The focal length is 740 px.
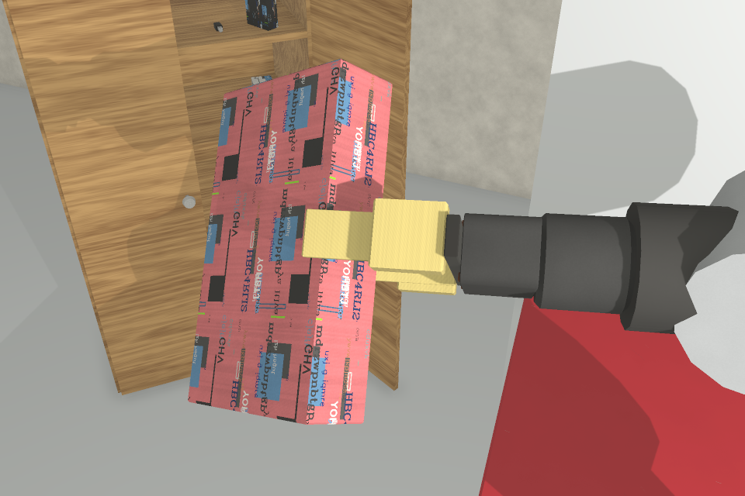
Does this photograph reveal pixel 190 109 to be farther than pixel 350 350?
Yes

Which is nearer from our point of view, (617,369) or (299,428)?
(617,369)

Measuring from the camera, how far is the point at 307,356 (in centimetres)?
33.8

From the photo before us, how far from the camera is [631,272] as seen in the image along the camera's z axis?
338 millimetres

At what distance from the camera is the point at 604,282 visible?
13.42 inches

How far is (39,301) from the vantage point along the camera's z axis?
2.121 metres

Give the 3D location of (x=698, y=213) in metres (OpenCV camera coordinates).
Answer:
(0.150, -0.016, 0.340)

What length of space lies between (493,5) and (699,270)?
2072 millimetres

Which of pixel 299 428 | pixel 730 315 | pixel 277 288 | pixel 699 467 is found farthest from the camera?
pixel 299 428

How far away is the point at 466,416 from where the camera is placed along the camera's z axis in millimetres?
1790

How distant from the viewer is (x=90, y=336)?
2.007 meters

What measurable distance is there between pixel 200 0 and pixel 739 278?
154.2 cm

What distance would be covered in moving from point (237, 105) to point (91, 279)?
1329mm

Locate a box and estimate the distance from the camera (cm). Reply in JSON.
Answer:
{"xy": [255, 267], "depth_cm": 37.5}

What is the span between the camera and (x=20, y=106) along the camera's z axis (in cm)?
312.6

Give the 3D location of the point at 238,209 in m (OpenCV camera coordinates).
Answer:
(-0.071, -0.020, 0.393)

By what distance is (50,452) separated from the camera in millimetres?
1700

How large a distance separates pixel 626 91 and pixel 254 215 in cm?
35.7
